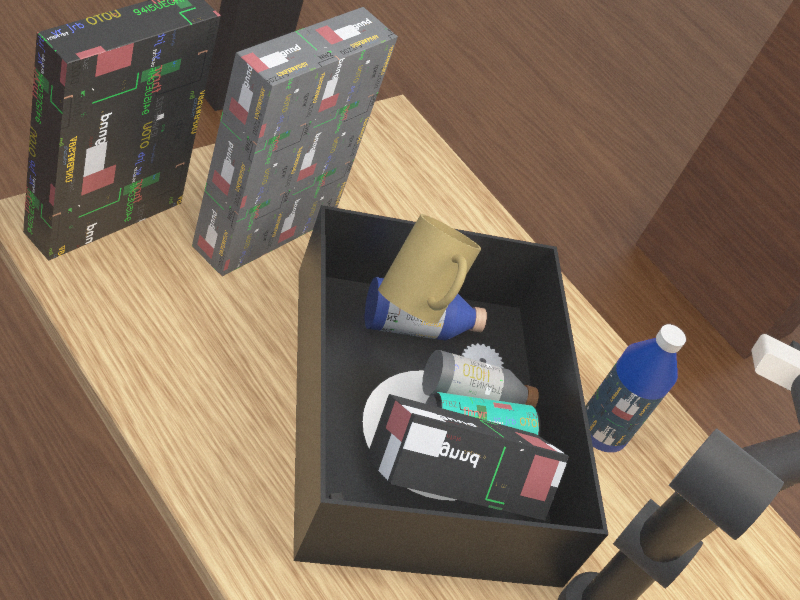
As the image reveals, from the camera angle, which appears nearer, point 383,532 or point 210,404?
point 383,532

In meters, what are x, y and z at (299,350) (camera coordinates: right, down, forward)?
(-0.117, 0.059, 1.339)

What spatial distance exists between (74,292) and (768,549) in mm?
870

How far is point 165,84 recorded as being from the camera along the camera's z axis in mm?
1255

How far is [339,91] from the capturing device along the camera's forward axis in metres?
1.283

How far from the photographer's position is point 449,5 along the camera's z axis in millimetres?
3535

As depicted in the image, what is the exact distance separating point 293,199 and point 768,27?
10.210 ft

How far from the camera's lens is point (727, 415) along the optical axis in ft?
9.015

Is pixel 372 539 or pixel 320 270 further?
pixel 320 270

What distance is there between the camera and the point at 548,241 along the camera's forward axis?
296.5cm

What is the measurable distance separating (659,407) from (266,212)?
1.824ft

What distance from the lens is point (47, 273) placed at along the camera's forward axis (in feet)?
4.336

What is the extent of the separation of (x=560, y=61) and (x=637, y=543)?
2620mm

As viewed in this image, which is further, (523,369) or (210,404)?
(523,369)

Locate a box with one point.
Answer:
(114, 119)

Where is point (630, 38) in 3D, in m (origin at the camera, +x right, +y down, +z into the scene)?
(0.747, -0.848, 3.715)

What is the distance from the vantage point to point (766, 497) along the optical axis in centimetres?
85.9

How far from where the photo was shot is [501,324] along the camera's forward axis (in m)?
1.474
